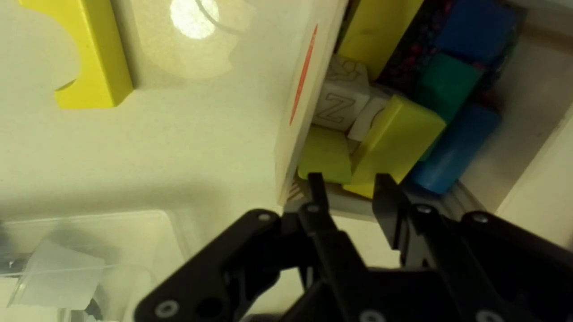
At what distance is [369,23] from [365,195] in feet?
0.307

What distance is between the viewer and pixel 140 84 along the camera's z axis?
202 millimetres

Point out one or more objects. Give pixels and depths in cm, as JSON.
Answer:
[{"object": "duller yellow block", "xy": [324, 156], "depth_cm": 17.9}, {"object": "arched yellow block", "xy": [103, 58], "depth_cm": 16.7}, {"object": "green block", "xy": [447, 84], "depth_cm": 17.6}, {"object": "letter block", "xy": [337, 105], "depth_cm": 17.4}, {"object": "tan box", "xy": [288, 156], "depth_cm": 16.9}, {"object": "blue block", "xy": [456, 147], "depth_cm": 19.6}]

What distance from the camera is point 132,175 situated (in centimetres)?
23.4

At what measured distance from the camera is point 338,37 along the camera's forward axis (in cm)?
17.8

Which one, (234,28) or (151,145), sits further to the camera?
(151,145)

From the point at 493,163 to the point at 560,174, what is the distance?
0.354 ft

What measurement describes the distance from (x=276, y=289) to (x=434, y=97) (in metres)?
0.219

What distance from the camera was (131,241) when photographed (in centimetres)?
26.5

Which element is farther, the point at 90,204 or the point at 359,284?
the point at 90,204

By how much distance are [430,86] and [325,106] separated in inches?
2.37

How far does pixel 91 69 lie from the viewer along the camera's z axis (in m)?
0.167

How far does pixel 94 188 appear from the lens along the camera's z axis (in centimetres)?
23.8

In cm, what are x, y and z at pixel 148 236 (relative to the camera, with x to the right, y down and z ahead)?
(-11.2, 5.9, 26.3)

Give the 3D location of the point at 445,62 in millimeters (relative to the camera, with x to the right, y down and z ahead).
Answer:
(83, -53, 175)

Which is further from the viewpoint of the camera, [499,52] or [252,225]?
[499,52]

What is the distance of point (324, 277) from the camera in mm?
86

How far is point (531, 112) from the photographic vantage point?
0.179 meters
